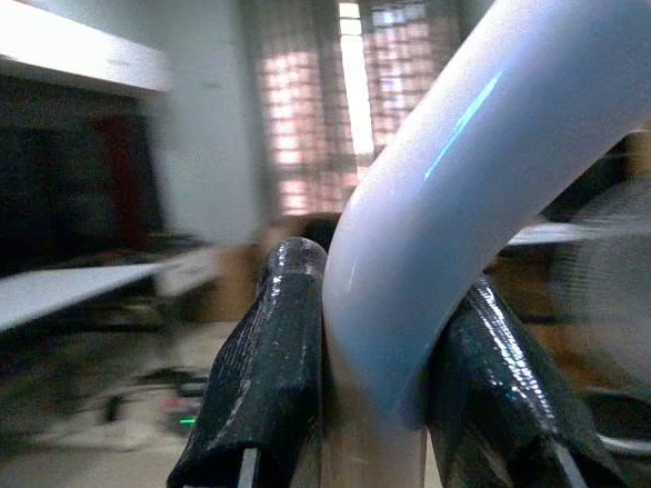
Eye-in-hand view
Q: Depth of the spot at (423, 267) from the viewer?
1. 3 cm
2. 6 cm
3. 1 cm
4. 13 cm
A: 2.
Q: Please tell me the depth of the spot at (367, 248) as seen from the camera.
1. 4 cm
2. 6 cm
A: 2.
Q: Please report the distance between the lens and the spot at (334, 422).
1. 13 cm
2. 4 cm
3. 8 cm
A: 3.
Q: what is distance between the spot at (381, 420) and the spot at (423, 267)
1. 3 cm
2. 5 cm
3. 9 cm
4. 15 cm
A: 1.
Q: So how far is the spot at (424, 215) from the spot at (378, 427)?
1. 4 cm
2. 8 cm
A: 1.
